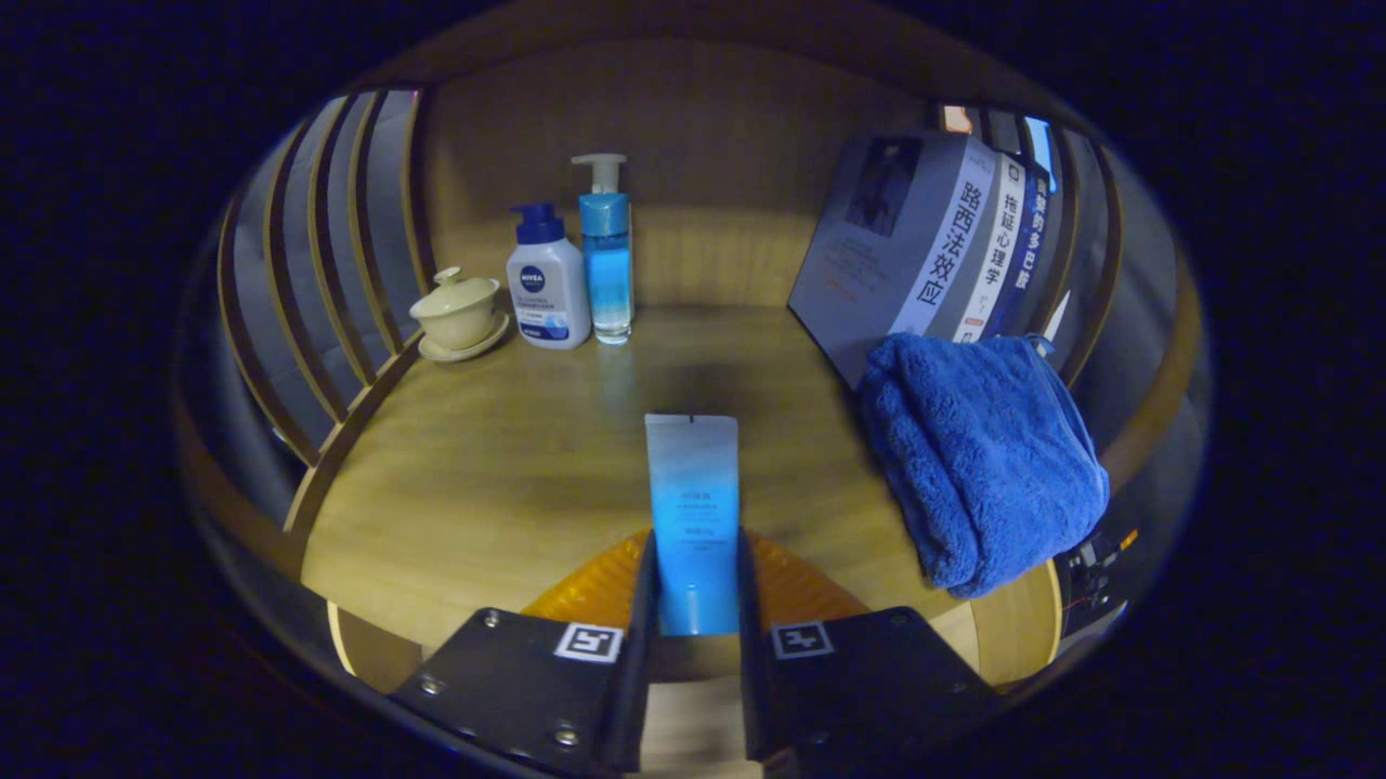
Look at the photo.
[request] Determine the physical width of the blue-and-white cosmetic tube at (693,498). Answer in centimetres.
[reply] 3.5 cm
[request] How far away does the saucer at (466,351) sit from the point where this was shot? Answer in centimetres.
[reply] 25.2 cm
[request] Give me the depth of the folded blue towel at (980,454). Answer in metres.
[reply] 0.126 m
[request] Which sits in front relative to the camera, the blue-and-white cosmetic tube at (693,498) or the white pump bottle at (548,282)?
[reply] the blue-and-white cosmetic tube
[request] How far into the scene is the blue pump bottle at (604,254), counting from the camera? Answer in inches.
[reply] 9.5 in
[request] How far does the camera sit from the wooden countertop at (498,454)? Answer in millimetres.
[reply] 189 mm
